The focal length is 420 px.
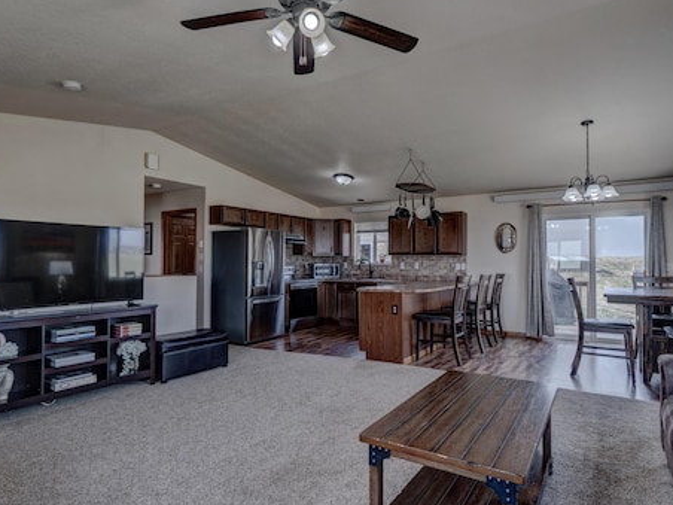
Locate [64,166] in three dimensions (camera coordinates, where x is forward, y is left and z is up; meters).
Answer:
(4.48, 2.76, 0.88)

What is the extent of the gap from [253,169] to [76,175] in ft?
7.84

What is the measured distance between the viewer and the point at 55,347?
371cm

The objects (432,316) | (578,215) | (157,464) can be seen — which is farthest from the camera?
(578,215)

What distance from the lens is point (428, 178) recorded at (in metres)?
6.13

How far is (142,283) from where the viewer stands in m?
4.28

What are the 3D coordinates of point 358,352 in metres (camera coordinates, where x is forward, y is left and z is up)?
(5.37, -0.29, -1.28)

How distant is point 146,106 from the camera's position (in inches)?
169

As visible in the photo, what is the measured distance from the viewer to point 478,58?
10.7 ft

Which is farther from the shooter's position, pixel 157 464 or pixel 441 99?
pixel 441 99

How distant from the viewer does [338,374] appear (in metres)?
4.31

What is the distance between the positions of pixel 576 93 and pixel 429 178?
8.76 feet

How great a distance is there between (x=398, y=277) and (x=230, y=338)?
10.5 ft

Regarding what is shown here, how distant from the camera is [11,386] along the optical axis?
341 centimetres

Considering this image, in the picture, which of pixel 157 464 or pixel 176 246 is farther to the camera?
pixel 176 246

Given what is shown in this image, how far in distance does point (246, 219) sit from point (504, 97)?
3982 millimetres

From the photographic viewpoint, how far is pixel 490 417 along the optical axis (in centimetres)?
191

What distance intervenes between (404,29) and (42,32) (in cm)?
236

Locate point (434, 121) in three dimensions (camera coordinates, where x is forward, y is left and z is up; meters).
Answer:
(4.39, -1.04, 1.38)

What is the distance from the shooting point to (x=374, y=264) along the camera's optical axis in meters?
8.09

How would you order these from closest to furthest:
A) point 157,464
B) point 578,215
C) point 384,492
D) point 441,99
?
point 384,492 → point 157,464 → point 441,99 → point 578,215

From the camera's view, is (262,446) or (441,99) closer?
(262,446)

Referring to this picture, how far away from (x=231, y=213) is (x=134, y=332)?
96.1 inches
